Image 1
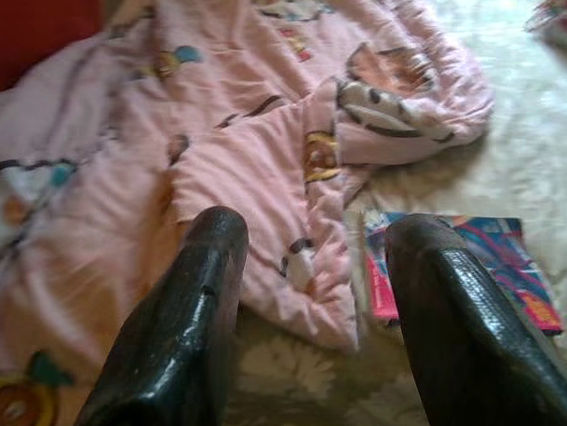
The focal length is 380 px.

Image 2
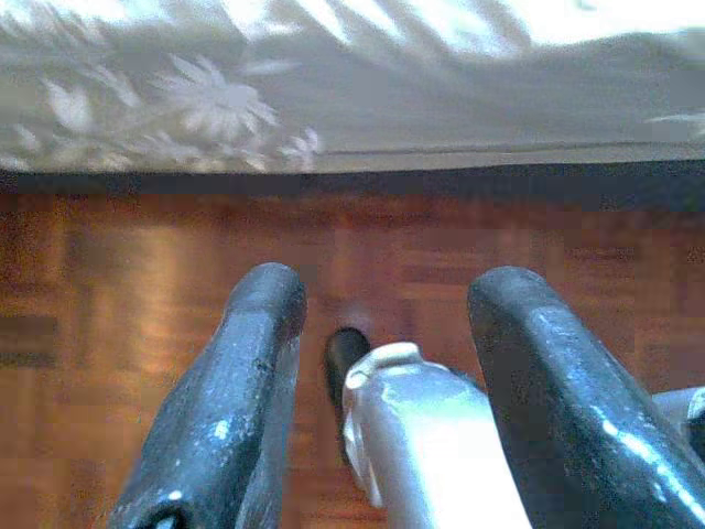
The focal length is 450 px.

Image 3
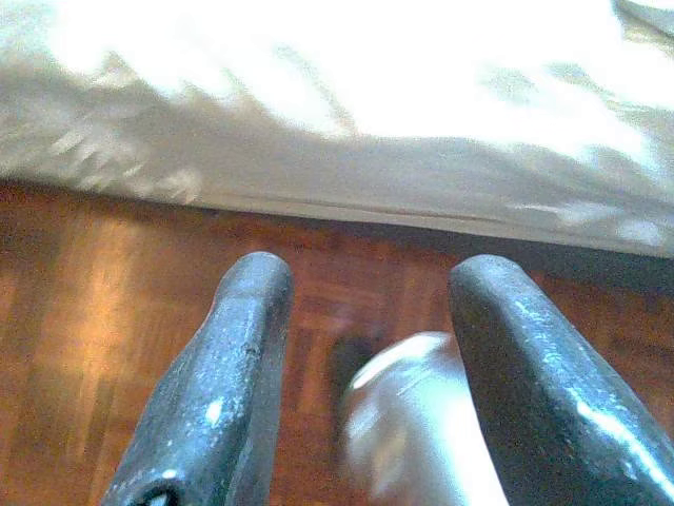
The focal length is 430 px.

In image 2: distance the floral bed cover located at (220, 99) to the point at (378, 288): 39 centimetres
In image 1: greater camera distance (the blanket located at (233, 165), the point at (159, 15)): The point at (159, 15)
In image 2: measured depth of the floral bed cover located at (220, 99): 34 centimetres
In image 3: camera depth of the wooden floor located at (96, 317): 64 centimetres
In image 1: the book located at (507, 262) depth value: 44 centimetres
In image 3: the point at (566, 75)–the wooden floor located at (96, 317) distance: 67 centimetres
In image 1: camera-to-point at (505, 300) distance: 6 centimetres
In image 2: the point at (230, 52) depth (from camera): 30 centimetres
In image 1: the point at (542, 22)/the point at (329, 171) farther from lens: The point at (542, 22)
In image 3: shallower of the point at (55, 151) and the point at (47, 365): The point at (55, 151)
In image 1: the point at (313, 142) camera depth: 46 centimetres
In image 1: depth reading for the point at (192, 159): 38 centimetres
